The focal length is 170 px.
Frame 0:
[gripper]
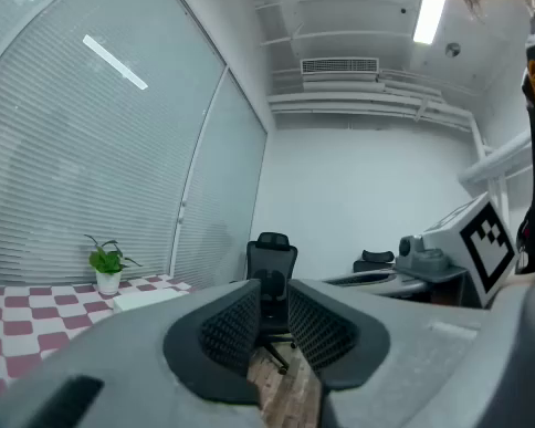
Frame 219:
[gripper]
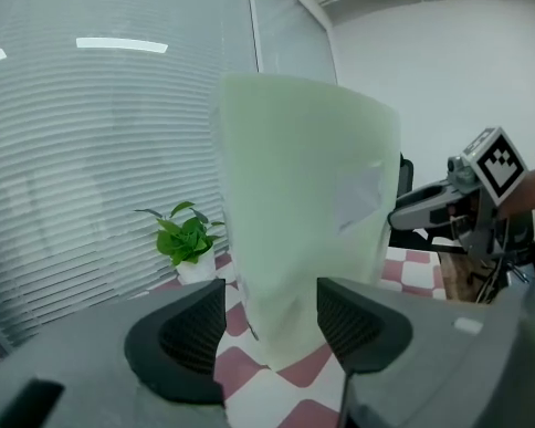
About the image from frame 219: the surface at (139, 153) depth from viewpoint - 0.37 metres.
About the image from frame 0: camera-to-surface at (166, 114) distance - 0.77 metres.
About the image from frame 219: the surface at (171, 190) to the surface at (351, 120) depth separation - 0.34 metres.
